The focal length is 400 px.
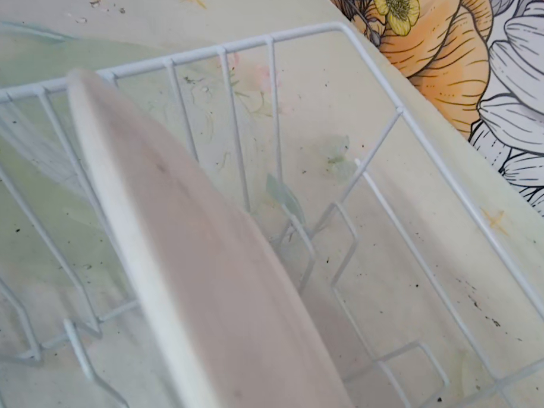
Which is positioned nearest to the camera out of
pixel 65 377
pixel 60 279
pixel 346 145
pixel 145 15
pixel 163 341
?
pixel 163 341

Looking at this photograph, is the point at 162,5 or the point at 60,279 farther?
the point at 162,5

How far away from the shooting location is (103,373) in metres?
0.242

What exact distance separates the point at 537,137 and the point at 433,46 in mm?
129

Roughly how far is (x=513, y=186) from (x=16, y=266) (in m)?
0.405

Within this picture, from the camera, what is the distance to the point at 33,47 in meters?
0.356

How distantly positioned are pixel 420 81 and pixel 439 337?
26.2cm

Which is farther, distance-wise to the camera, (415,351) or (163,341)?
(415,351)

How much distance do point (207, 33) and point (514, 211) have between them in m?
0.313

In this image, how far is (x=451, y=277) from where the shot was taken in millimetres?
292

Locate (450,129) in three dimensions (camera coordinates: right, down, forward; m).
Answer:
(0.176, -0.068, 0.374)

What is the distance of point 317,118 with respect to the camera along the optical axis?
1.175ft

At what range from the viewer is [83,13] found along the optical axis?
0.381 meters

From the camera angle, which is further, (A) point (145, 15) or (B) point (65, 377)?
(A) point (145, 15)

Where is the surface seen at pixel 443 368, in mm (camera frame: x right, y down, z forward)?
(122, 109, 254)

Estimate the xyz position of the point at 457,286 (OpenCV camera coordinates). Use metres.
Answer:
(0.147, 0.061, 0.288)

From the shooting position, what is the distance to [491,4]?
1.059 ft

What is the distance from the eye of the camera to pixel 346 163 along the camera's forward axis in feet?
1.106

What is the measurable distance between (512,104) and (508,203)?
8.4cm

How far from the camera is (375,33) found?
43.8 centimetres

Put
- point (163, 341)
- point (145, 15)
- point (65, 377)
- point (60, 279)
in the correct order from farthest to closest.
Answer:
point (145, 15) → point (60, 279) → point (65, 377) → point (163, 341)

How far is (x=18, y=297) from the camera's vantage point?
26.1 centimetres

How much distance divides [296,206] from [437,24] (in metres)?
0.219
